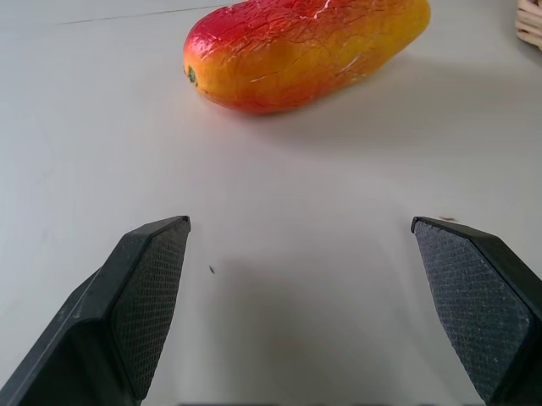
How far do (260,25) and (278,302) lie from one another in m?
0.109

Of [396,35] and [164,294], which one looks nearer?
[164,294]

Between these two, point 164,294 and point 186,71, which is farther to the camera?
point 186,71

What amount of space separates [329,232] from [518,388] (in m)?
0.067

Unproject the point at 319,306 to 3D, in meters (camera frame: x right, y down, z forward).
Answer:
(0.015, 0.031, 0.102)

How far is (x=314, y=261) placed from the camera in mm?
111

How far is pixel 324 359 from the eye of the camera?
0.094 m

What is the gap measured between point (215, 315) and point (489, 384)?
0.069 meters

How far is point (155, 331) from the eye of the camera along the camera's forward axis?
74mm

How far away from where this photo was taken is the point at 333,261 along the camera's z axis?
11.1 centimetres

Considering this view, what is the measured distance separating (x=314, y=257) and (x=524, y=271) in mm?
59

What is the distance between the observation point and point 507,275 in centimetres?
6.3

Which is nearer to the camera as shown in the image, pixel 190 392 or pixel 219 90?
pixel 190 392

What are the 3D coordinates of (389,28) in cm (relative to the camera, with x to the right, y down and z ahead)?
(5.3, -7.9, 14.8)

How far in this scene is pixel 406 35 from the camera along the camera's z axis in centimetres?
15.5

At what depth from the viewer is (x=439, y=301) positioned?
8.7 cm

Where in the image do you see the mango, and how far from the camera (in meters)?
(305, 51), 0.138 meters

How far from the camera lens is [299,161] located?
0.463 ft
